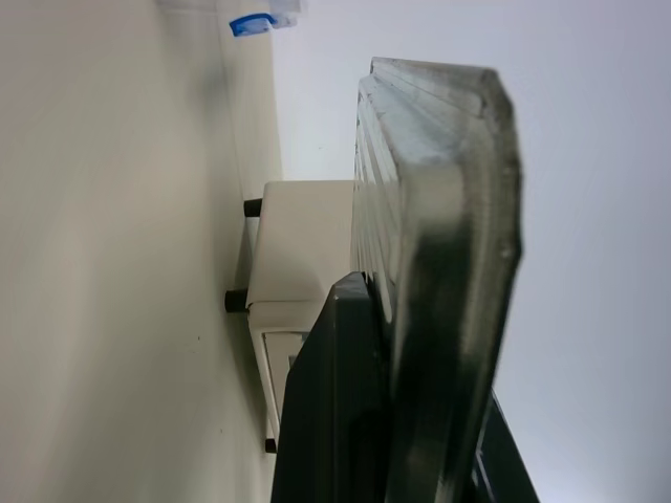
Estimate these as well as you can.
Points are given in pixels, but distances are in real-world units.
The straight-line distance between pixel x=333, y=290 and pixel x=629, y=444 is 102.1 centimetres.
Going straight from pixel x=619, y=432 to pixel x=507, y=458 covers 97.6 centimetres.
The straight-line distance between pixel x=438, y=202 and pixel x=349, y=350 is 2.6 centimetres.
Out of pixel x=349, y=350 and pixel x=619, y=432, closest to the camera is pixel x=349, y=350.
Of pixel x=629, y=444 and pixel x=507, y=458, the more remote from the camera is pixel x=629, y=444.
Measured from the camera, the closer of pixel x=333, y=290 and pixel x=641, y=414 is pixel x=333, y=290.
